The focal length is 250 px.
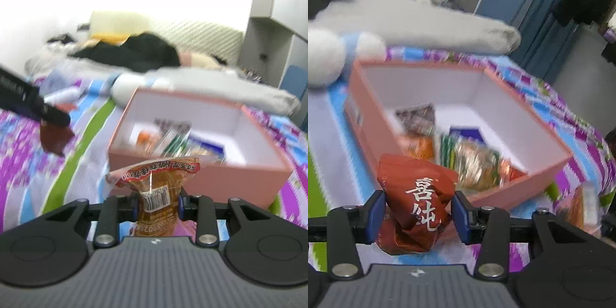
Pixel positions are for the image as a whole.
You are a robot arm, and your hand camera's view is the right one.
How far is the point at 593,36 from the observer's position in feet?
6.487

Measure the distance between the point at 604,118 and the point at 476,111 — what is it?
6.637ft

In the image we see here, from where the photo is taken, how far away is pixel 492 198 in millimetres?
311

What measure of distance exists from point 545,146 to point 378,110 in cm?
35.1

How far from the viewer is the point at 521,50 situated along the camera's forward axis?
2.517 metres

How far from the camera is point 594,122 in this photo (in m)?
2.222

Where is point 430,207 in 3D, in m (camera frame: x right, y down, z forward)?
(-0.017, 0.030, 0.135)

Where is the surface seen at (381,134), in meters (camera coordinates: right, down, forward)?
(-0.108, -0.027, 0.322)

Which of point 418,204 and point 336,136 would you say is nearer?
point 418,204

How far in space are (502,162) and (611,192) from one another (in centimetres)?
67.5

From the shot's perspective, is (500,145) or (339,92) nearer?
(339,92)

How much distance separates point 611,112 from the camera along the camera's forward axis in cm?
204.5

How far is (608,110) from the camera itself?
2069mm

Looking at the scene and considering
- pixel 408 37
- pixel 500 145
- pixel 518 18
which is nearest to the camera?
pixel 500 145

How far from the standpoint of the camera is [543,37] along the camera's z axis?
228.3 cm

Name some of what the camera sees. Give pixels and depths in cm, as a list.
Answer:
- red snack packet (416, 199): 13.4 cm
- white plush toy (316, 61): 40.9 cm
- open pink box (519, 183): 33.8 cm

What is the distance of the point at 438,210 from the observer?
138mm

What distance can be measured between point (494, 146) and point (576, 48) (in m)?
2.184
